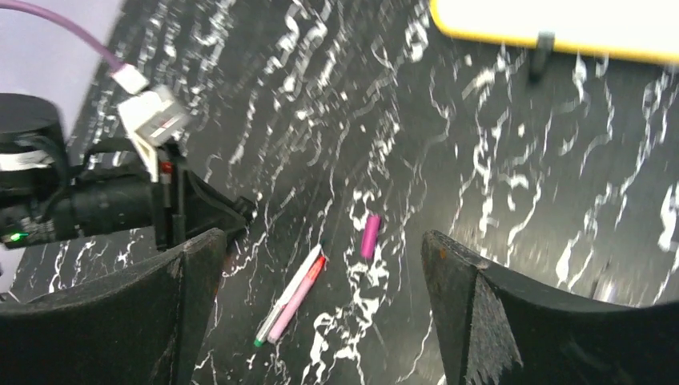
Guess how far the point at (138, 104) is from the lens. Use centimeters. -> Somewhere near 28.1 centimeters.
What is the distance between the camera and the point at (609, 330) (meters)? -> Estimated at 0.048 meters.
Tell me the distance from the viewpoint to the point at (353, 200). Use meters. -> Maybe 0.369 meters.
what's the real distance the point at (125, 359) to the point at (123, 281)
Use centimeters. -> About 1.9 centimeters.
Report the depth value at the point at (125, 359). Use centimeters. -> Around 7.9 centimeters.
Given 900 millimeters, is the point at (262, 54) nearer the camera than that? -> Yep.
